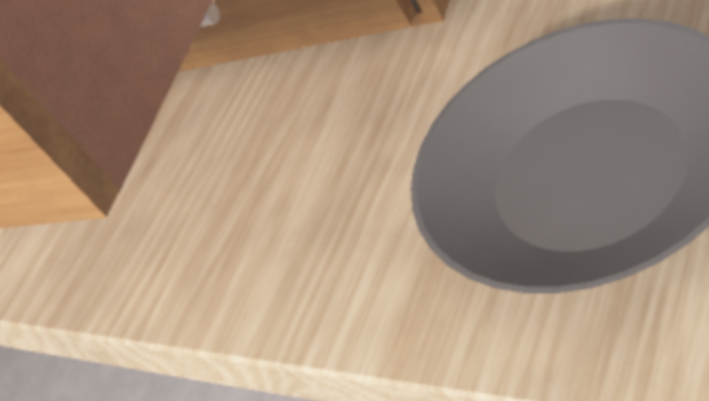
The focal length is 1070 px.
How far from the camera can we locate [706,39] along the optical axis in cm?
45.4

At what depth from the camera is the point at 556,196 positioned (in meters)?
0.463

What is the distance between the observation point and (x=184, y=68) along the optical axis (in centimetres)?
65.1

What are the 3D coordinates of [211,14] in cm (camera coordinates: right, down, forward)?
(-7.6, -9.8, 55.9)

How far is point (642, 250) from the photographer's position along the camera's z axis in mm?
413

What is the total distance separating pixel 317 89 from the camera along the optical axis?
596mm

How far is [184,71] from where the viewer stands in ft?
2.204

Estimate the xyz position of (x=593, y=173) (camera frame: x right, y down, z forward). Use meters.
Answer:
(0.101, -0.012, 0.461)

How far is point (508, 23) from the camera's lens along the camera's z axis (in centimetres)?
55.5

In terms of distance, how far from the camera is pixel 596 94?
48.7 cm

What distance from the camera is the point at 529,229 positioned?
45.8cm

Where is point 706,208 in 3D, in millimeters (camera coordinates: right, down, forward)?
(130, 2, 407)
